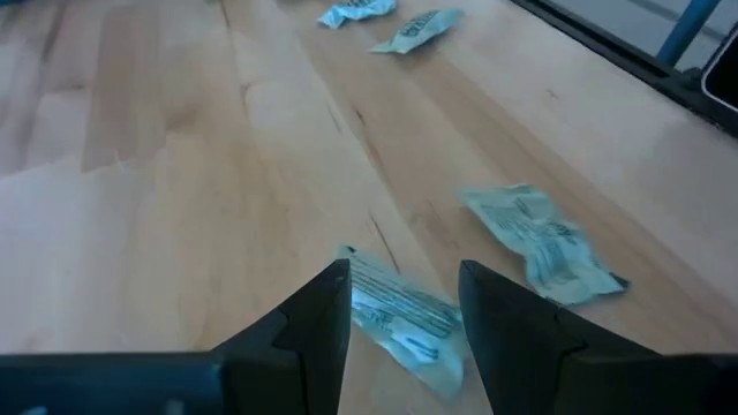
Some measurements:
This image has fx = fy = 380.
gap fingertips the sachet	1.5 centimeters
